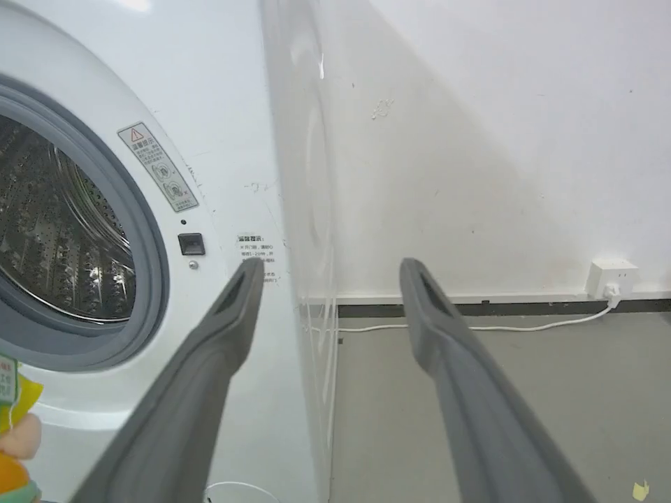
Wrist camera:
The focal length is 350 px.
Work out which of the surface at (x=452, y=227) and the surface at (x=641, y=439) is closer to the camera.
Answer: The surface at (x=641, y=439).
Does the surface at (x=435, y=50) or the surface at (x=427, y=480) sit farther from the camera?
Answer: My answer is the surface at (x=435, y=50).
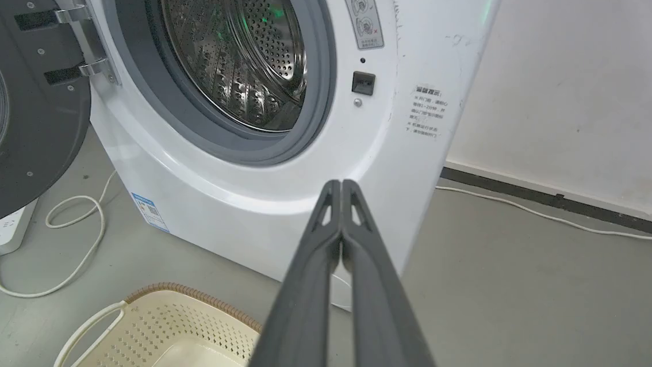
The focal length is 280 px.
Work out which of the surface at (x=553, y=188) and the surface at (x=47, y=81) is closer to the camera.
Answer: The surface at (x=47, y=81).
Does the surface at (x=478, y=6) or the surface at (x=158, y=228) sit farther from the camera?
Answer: My answer is the surface at (x=158, y=228).
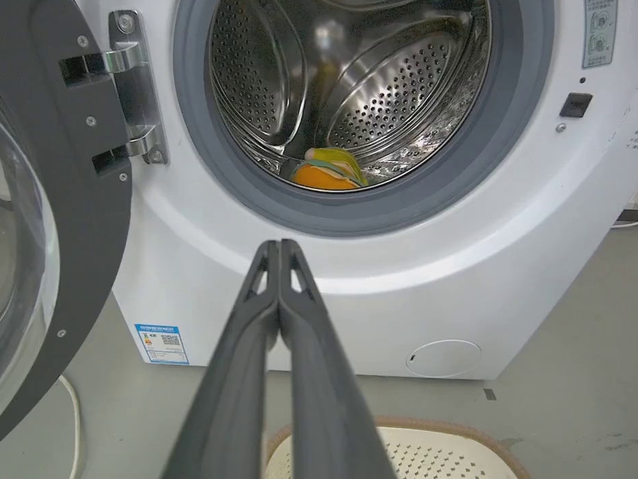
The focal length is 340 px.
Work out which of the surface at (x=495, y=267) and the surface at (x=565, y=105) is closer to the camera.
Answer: The surface at (x=565, y=105).
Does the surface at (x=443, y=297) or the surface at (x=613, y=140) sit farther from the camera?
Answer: My answer is the surface at (x=443, y=297).
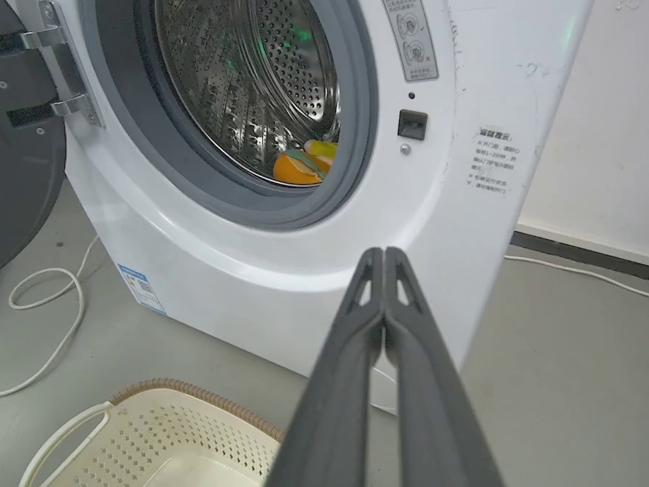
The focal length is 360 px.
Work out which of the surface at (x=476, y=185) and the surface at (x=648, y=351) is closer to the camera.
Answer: The surface at (x=476, y=185).
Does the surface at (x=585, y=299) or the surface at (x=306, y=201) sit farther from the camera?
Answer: My answer is the surface at (x=585, y=299).
